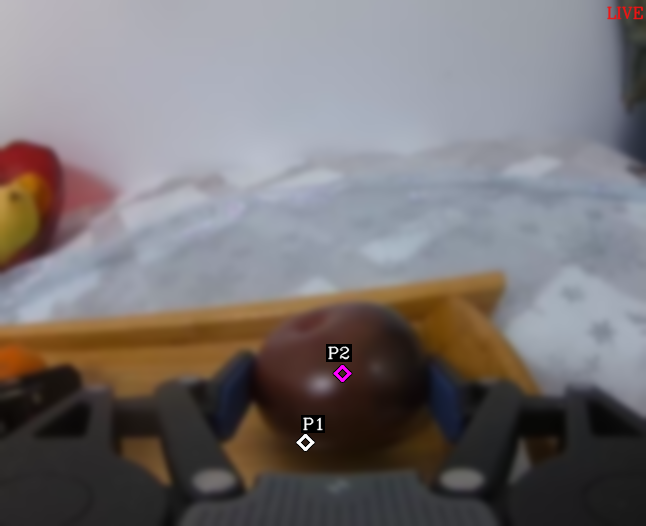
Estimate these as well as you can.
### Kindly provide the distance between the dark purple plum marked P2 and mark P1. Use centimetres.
roughly 2.9 centimeters

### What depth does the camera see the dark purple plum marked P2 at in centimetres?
roughly 11.5 centimeters

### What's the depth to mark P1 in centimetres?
roughly 12.3 centimeters

